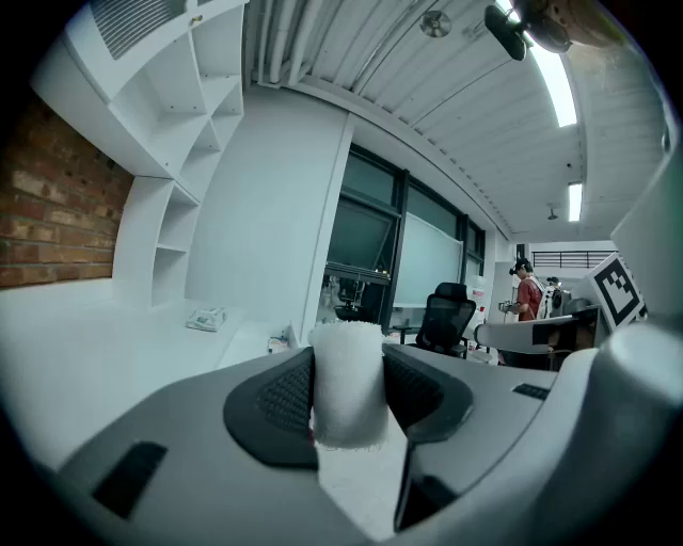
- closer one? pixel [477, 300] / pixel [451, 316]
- pixel [451, 316]
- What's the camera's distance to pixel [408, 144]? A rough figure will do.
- 1.5 m
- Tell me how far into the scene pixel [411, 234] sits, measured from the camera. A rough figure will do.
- 1.9 m
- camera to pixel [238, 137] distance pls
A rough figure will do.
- 0.9 m
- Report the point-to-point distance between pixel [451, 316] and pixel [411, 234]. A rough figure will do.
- 1.1 m
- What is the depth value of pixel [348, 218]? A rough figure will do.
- 1.6 m
